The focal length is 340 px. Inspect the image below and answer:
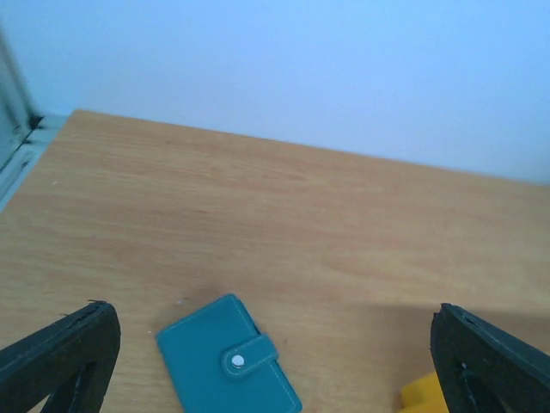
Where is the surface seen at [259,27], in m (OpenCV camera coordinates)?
(-0.013, -0.190, 0.362)

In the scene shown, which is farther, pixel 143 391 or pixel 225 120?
pixel 225 120

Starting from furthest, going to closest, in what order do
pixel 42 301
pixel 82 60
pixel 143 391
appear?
pixel 82 60 > pixel 42 301 > pixel 143 391

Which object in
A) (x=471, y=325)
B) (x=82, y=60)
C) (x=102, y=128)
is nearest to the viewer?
(x=471, y=325)

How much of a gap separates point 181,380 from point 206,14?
34.6cm

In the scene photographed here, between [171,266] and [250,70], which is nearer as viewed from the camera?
[171,266]

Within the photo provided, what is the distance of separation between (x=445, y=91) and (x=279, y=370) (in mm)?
370

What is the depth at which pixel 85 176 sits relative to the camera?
1.219 feet

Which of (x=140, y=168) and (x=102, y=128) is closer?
(x=140, y=168)

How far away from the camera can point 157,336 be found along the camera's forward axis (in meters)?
0.264

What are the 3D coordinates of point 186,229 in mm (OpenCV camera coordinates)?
(-90, 26, 351)

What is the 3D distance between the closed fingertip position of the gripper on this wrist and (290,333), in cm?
22.1

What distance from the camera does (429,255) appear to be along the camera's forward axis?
38.7 centimetres

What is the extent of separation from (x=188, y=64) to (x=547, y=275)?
1.626 ft

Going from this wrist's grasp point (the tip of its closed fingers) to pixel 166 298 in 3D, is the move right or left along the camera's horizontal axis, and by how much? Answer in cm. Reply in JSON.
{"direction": "left", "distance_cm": 9.6}

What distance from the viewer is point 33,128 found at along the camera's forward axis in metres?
0.434

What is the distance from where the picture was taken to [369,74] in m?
0.397

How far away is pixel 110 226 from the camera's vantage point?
0.337 metres

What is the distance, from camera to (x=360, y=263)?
36.3cm

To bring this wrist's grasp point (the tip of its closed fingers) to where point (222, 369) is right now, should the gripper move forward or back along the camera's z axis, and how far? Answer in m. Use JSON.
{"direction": "forward", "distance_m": 0.156}

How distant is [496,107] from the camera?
16.77 inches

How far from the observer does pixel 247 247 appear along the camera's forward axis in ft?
1.150

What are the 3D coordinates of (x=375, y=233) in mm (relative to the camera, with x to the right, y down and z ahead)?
(121, 35, 394)

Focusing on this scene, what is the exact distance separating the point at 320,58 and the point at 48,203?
1.089ft

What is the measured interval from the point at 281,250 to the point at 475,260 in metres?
0.235

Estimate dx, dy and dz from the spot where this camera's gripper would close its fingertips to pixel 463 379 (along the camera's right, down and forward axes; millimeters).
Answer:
(46, 8, -15)

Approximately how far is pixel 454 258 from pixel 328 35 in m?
0.291
